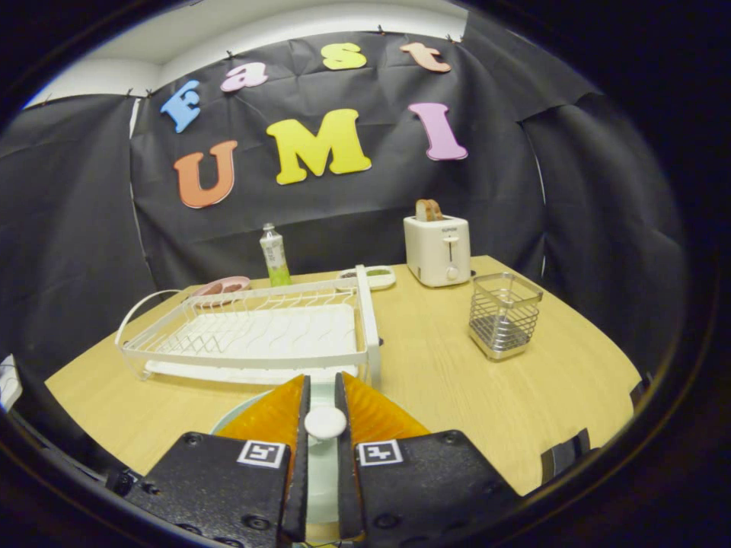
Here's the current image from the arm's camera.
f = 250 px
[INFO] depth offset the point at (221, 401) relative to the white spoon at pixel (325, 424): 0.156 meters
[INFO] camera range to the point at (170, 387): 0.243 meters
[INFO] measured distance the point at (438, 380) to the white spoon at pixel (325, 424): 0.241 meters
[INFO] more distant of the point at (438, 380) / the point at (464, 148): the point at (464, 148)
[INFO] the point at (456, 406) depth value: 0.222 meters
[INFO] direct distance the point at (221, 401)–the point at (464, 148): 1.081 meters
